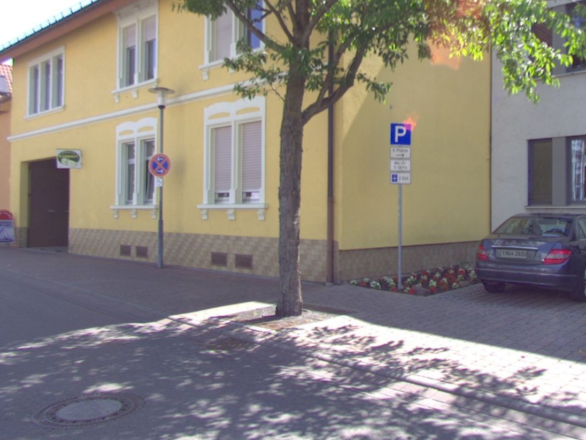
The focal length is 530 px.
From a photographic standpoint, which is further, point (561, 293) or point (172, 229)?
point (172, 229)

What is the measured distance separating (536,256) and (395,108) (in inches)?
185

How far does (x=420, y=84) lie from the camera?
11.8 metres

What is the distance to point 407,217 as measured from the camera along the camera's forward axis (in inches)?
454

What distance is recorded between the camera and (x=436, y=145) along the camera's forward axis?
12.3 m

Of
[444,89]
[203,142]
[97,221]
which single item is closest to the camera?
[444,89]

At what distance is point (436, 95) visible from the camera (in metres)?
12.2

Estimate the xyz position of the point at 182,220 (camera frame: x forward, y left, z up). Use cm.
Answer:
(1408, 275, -1)

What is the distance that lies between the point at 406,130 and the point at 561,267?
3752 millimetres

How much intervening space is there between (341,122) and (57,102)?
1376 centimetres

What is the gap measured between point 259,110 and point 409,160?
376 centimetres

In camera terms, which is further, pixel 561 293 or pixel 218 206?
pixel 218 206

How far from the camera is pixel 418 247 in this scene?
11.9m

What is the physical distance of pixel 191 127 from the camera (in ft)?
45.3

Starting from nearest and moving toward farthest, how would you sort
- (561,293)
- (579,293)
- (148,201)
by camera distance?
(579,293) < (561,293) < (148,201)

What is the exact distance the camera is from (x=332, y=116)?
1021 cm

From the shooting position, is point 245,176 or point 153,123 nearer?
point 245,176

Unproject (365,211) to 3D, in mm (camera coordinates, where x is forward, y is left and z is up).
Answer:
(10620, -1484, 174)

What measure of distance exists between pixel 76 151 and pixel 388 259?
38.5 ft

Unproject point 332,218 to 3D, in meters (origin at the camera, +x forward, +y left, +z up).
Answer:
(10.29, -0.79, 0.04)

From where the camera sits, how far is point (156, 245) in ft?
49.0

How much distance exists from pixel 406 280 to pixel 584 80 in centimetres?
678

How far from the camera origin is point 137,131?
1572cm
